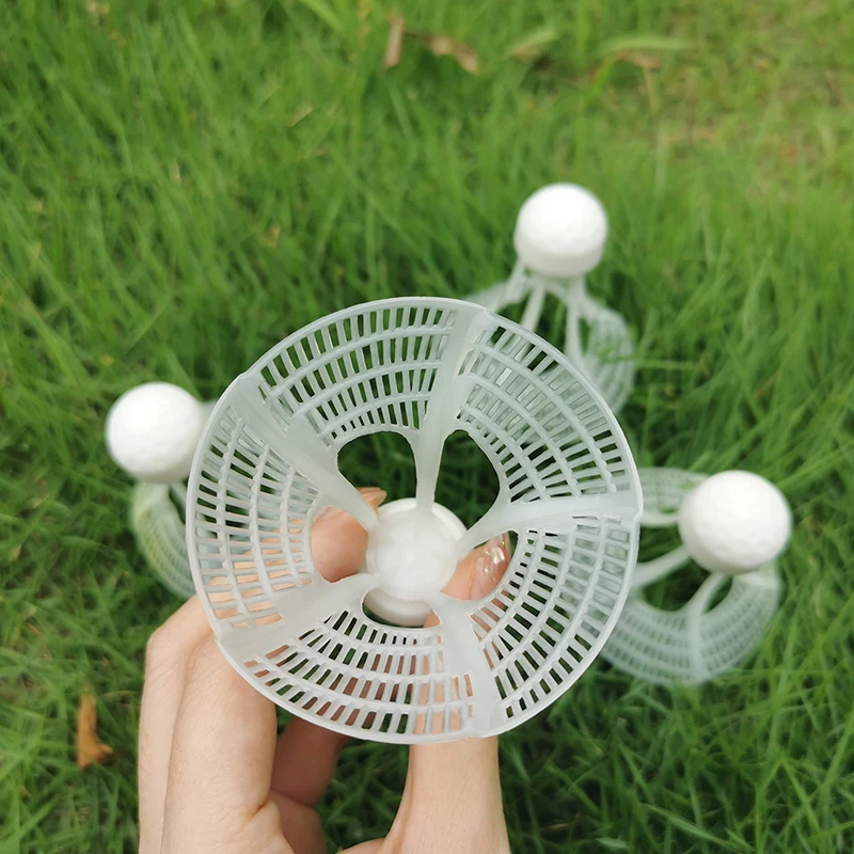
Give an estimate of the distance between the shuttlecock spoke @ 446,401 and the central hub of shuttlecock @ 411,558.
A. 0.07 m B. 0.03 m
B. 0.03 m
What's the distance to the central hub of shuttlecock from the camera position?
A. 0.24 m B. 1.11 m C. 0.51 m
A. 0.24 m
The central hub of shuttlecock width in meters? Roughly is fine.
0.02 m
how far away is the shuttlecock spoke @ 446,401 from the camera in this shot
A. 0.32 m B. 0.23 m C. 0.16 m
B. 0.23 m
